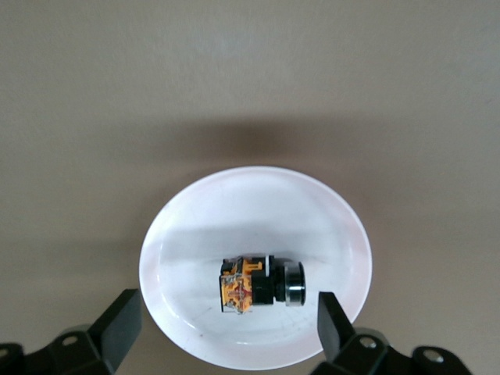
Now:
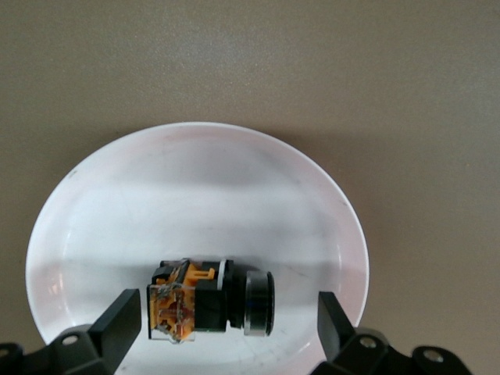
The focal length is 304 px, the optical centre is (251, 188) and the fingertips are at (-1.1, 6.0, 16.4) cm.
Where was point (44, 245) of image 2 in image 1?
[148, 255]
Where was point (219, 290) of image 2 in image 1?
[267, 277]
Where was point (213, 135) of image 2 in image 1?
[254, 173]
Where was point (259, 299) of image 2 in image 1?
[295, 281]
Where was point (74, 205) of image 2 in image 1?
[165, 226]
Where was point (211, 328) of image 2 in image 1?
[263, 302]
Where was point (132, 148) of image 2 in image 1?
[200, 187]
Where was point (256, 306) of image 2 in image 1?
[293, 286]
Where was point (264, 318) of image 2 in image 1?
[299, 294]
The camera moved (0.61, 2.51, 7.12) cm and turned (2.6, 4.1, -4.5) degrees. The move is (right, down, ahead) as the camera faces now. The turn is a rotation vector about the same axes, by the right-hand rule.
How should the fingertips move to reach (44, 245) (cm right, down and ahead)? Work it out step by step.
In image 1: (148, 255)
Lens distortion: small
Without the rotation = (148, 255) rotated by (-2.6, -4.1, 4.5) degrees = (116, 262)
Disparity in x = 116 - 44 = 72 px
Pixels from centre = 116 - 251 = -135 px
Depth = (focal length * move right - pixels from centre * move ahead) / disparity = (304 * 0.61 - (-135) * 7.12) / 72 = (185.44 - (-961.2)) / 72 = 1146.64 / 72 = 15.9 cm
Right of the camera ~ -11.0 cm
Down from the camera ~ 3.0 cm
Offset = (right, down, depth) - fingertips = (-11.0, 3.0, 15.9) - (-1.1, 6.0, 16.4) = (-9.9, -3.0, -0.5) cm
Between the fingers? no
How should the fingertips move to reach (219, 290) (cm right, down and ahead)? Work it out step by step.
In image 1: (267, 277)
Lens distortion: small
Without the rotation = (267, 277) rotated by (-2.6, -4.1, 4.5) degrees = (238, 292)
Disparity in x = 238 - 219 = 19 px
Pixels from centre = 238 - 251 = -13 px
Depth = (focal length * move right - pixels from centre * move ahead) / disparity = (304 * 0.61 - (-13) * 7.12) / 19 = (185.44 - (-92.56)) / 19 = 278 / 19 = 14.6 cm
Right of the camera = (x - centre x) * depth / focal length = (219 - 251) * 14.6 / 304 = -1.5 cm
Down from the camera = (y - centre y) * depth / focal length = (290 - 188) * 14.6 / 304 = 4.9 cm
Offset = (right, down, depth) - fingertips = (-1.5, 4.9, 14.6) - (-1.1, 6.0, 16.4) = (-0.4, -1.1, -1.8) cm
Between the fingers? maybe
